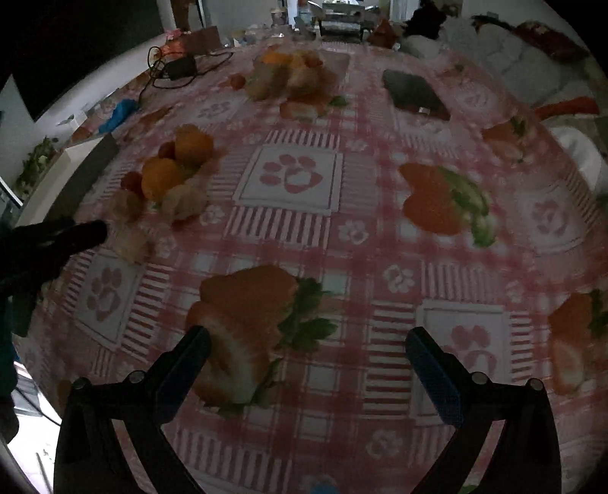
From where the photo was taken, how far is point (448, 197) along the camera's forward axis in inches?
6.09

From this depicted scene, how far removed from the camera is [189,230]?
0.481 ft

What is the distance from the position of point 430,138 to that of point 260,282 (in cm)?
21.4

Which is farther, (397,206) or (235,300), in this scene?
(397,206)

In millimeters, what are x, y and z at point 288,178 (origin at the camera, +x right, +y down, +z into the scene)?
(-13, -60, 164)

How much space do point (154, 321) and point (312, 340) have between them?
9.6cm

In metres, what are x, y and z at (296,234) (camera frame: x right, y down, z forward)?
(-0.006, -0.015, 0.142)

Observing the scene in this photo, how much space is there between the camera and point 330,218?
0.481 feet

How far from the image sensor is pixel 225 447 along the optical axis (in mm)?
86

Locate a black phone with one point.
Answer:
(414,95)

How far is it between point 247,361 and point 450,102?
1.308 ft

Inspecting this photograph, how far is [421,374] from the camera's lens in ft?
0.281

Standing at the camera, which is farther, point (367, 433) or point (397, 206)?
point (397, 206)

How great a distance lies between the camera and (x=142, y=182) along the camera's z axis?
14.2 centimetres

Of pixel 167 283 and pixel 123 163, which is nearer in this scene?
pixel 167 283

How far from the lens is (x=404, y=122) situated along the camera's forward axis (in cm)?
20.5

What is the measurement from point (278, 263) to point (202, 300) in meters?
0.049

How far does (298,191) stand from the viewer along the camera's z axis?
15.8 centimetres

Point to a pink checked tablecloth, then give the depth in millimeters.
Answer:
[292, 178], 164 millimeters
